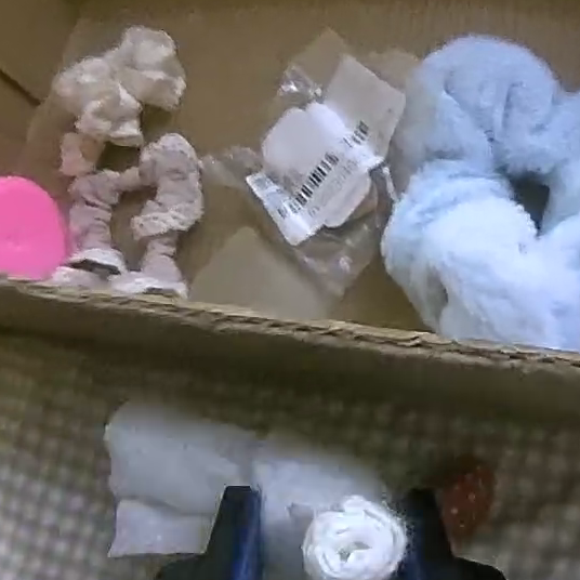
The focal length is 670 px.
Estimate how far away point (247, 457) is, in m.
0.13
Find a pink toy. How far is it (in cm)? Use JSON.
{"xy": [8, 232], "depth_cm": 20.0}
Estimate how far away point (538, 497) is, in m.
0.16
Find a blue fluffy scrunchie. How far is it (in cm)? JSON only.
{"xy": [500, 210], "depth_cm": 15.1}
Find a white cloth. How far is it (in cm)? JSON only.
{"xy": [175, 480], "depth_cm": 12.9}
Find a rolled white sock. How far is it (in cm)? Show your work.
Location: (354, 551)
Edge pixels: (306, 572), (400, 525)
Size in pixels = sqrt((400 - 306)^2 + (572 - 525)^2) = 105 px
True size ≈ 1.7 cm
Depth = focal length * true size / size in pixels = 670 * 1.7 / 105 = 10.8 cm
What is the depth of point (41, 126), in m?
0.25
